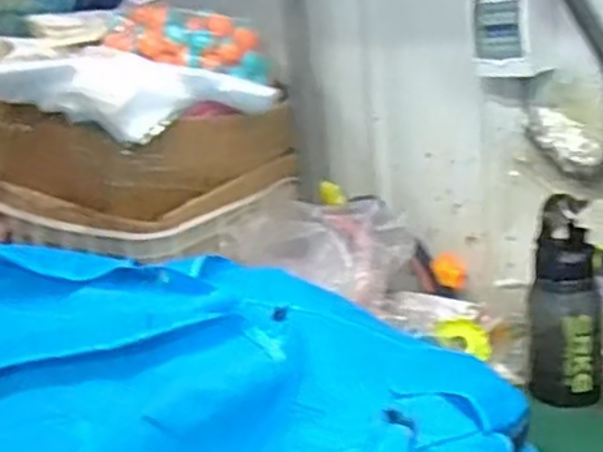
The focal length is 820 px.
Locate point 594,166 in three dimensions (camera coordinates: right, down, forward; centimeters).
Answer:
(38.2, -7.8, 105.2)

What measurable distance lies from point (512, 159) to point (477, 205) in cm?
9.6

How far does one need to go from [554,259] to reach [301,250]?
0.34m

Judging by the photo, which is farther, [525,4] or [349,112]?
[349,112]

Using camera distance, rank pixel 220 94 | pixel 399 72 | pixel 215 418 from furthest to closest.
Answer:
pixel 399 72, pixel 220 94, pixel 215 418

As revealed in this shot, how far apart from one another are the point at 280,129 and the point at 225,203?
14.8 centimetres

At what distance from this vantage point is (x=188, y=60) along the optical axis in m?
1.18

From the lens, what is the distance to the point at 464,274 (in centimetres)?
126.1

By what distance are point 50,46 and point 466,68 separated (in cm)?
60.2

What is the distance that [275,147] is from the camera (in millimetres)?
1307

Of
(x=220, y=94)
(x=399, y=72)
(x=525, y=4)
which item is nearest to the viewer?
(x=525, y=4)

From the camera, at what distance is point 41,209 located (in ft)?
3.96

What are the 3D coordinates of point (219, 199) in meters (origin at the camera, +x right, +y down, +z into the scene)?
(-0.126, -0.040, 1.269)

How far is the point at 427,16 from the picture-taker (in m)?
1.20

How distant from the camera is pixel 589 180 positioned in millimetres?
1078

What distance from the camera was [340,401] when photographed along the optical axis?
0.73 meters

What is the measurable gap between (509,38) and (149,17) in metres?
0.52

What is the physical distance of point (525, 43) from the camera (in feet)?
3.30

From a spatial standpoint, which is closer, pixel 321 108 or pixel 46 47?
pixel 46 47

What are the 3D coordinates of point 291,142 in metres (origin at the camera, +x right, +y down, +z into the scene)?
(-0.016, -0.134, 1.316)

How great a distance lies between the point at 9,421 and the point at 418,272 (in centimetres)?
79.5

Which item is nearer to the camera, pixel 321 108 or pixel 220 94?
pixel 220 94

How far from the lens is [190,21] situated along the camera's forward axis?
1177 millimetres
